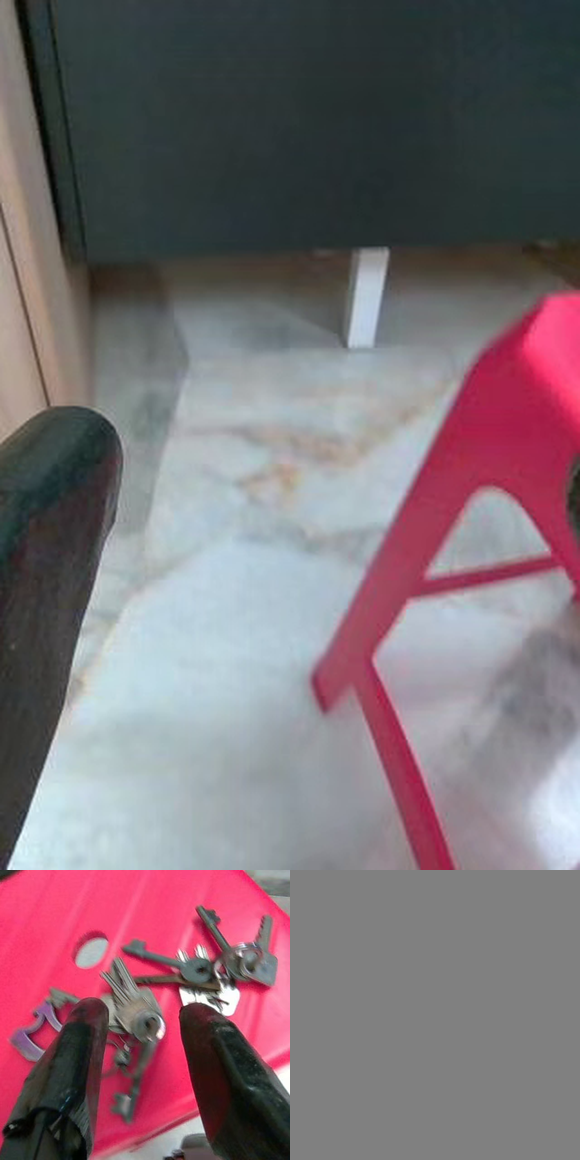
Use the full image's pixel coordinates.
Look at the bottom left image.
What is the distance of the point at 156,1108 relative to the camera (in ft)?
0.419

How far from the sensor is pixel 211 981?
0.143 meters

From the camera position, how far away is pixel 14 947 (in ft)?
0.641

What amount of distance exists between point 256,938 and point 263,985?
0.098 feet

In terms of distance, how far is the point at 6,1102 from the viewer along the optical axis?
0.153 metres

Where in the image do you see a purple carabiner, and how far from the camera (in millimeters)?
(36, 1027), 161 millimeters

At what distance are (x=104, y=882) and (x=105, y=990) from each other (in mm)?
101

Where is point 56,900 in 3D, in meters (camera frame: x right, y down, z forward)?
(-0.076, -0.098, 0.201)

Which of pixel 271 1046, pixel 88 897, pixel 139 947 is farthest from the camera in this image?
pixel 88 897

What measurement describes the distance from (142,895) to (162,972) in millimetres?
67

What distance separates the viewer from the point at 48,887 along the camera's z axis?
207 millimetres

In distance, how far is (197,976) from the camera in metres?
0.144

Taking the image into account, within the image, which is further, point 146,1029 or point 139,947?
point 139,947

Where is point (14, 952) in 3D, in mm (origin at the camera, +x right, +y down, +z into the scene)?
(-109, -52, 194)

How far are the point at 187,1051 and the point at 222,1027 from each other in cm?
2.2

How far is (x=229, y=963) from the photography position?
141 millimetres

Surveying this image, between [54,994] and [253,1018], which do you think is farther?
[54,994]

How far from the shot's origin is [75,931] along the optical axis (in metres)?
0.186
